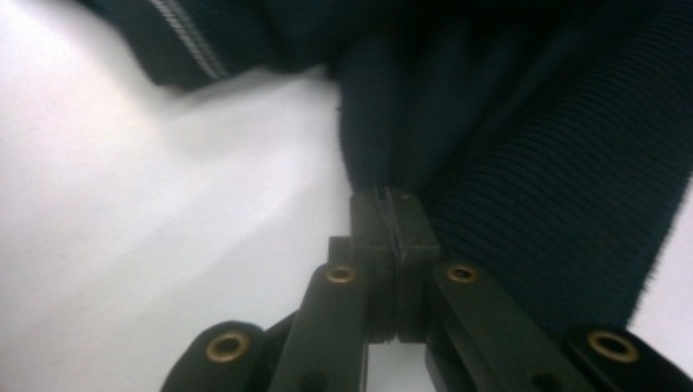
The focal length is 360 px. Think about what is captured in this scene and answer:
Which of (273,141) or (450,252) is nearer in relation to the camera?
(450,252)

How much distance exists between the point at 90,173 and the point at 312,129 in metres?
0.093

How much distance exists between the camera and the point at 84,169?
14.4cm

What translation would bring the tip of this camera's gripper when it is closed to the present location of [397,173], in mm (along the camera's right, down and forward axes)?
(9, -16, 18)

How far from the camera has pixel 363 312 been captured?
6.4 centimetres

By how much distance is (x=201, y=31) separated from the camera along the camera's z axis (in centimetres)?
14.5

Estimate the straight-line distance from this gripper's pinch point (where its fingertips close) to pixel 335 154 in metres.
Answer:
0.052

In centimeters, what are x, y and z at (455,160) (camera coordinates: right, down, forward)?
(4.2, -1.4, 14.0)

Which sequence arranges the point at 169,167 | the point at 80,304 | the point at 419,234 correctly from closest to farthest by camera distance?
the point at 419,234 → the point at 80,304 → the point at 169,167

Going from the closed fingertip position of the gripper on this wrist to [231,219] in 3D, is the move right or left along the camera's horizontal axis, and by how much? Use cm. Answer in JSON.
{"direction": "left", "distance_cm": 5.5}

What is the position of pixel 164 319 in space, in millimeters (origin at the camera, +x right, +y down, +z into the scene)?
(-63, 42, 121)

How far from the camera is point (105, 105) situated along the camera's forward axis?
0.521ft

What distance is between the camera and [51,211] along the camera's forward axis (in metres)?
0.135

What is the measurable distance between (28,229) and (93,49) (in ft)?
0.310

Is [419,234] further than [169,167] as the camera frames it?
No

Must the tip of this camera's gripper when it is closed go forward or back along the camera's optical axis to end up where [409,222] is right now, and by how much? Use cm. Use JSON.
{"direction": "back", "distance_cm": 2.4}

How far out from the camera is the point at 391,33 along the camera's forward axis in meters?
0.167

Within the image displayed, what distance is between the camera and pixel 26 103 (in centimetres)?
15.6

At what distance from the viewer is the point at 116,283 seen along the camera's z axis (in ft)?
0.410

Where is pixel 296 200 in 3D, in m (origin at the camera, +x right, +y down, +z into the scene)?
(-0.021, 0.002, 0.145)

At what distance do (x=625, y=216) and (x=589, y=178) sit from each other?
17 mm

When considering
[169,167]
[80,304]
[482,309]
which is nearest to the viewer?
[482,309]

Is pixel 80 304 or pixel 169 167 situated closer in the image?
pixel 80 304

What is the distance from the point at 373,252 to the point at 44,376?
113 mm

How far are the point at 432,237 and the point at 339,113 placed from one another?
96mm

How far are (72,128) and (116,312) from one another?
8.6 cm

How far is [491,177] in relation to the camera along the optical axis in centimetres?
11.6
